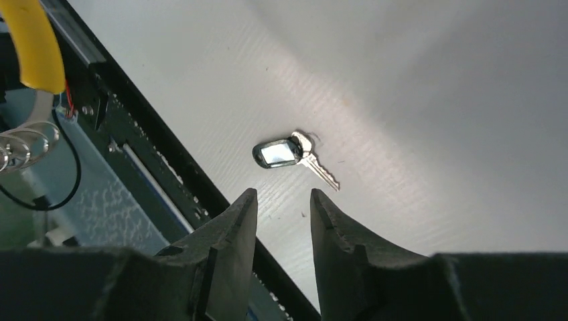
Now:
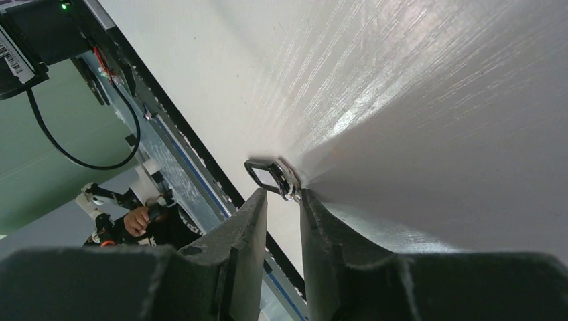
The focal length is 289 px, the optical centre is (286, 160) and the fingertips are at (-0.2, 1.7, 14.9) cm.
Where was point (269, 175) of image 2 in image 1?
[283, 149]
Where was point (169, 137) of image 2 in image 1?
[134, 166]
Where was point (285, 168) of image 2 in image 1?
[301, 136]
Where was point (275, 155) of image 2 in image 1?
[292, 128]
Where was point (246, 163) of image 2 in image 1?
[256, 147]
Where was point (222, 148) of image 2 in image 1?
[221, 147]
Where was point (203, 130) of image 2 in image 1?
[200, 136]
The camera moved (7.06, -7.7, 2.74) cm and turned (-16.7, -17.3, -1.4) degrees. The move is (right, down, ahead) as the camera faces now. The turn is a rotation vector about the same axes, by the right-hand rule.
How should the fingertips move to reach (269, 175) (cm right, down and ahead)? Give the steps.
Same point in image 1: (283, 149)
Lens distortion: small
Corrected for the turn = (283, 149) rotated by (16.7, 17.3, 1.4) degrees = (377, 59)
Parallax in y = 59 - 175 = -116 px
Pixels from centre = 59 - 160 = -101 px
Depth = (focal length · move down - pixels from centre · move ahead) / parallax = (289 · (-7.7) - (-101) · 2.74) / (-116) = (-2225.3 - (-276.74)) / (-116) = -1948.56 / (-116) = 16.8 cm
Right of the camera = (x - centre x) · depth / focal length = (269 - 286) · 16.8 / 289 = -1.0 cm
Down from the camera = (y - centre y) · depth / focal length = (175 - 160) · 16.8 / 289 = 0.9 cm
From the fingertips = (right, down, depth) - fingertips = (-1.0, 0.9, 16.8) - (-0.2, 1.7, 14.9) = (-0.8, -0.8, 1.9) cm
Would the fingertips close on that exact spot? no
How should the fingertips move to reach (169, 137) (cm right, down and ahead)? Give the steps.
Same point in image 1: (134, 166)
Lens distortion: small
Corrected for the turn = (134, 166) rotated by (16.7, 17.3, 1.4) degrees = (231, 81)
Parallax in x = 231 - 169 = 62 px
Pixels from centre = 231 - 286 = -55 px
Depth = (focal length · move right - pixels from centre · move ahead) / parallax = (289 · 7.06 - (-55) · 2.74) / 62 = (2040.34 - (-150.7)) / 62 = 2191.04 / 62 = 35.3 cm
Right of the camera = (x - centre x) · depth / focal length = (169 - 286) · 35.3 / 289 = -14.3 cm
Down from the camera = (y - centre y) · depth / focal length = (137 - 160) · 35.3 / 289 = -2.8 cm
From the fingertips = (right, down, depth) - fingertips = (-14.3, -2.8, 35.3) - (-0.2, 1.7, 14.9) = (-14.1, -4.5, 20.4) cm
Would the fingertips close on that exact spot? no
